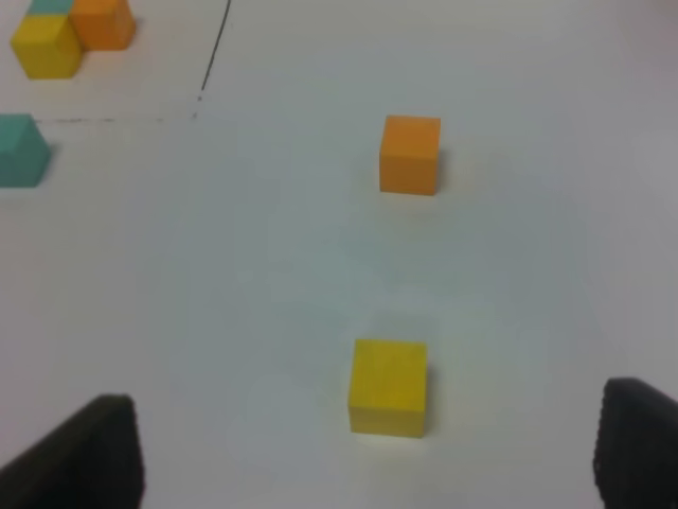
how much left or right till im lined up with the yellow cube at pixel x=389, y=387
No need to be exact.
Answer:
26 millimeters right
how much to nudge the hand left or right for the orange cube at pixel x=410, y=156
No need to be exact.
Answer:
51 millimeters right
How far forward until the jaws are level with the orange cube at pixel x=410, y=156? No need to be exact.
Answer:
303 millimeters
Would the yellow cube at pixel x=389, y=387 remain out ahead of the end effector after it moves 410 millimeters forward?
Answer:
no
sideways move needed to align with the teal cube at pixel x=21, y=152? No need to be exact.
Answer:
211 millimeters left
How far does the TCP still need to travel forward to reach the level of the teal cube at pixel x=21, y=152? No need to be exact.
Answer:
347 millimeters
